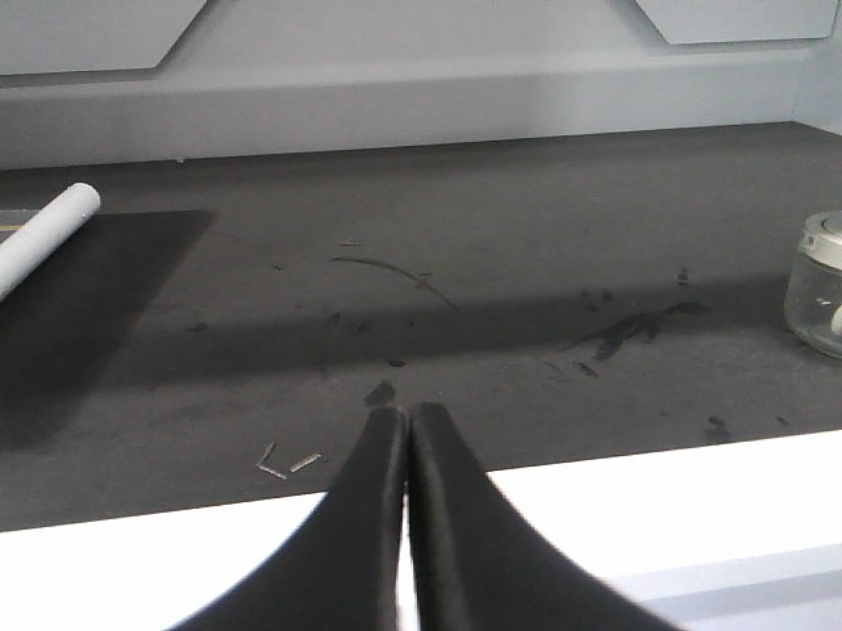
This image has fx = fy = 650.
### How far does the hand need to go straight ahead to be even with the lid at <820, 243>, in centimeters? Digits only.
29.2

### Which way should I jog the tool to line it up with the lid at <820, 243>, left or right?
right

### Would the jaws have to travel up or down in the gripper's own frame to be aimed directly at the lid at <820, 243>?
down

